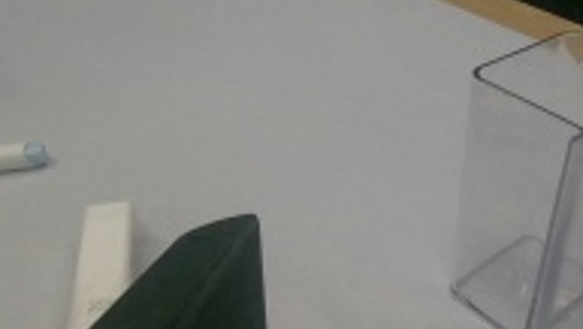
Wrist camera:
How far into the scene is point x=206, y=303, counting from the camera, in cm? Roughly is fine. about 8 cm
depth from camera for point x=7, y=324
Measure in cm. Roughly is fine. about 27 cm
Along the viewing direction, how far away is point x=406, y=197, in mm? about 325 mm
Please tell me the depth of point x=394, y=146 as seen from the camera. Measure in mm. about 366 mm
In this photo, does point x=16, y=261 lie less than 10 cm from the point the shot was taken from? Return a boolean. false
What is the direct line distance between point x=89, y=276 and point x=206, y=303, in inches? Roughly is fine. about 8 in
